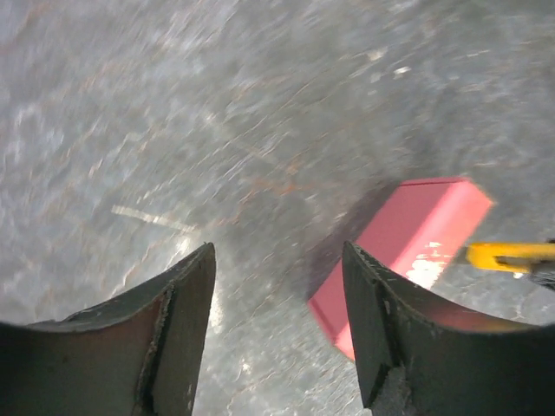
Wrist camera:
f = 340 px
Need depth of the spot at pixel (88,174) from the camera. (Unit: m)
0.258 meters.
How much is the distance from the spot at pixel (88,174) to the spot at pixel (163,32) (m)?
0.124 meters.
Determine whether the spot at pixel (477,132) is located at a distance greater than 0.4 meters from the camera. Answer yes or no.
No.
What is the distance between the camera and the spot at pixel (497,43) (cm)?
28.6 centimeters.
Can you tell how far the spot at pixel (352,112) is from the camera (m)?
0.276 meters.
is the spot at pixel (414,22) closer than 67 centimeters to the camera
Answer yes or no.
Yes.
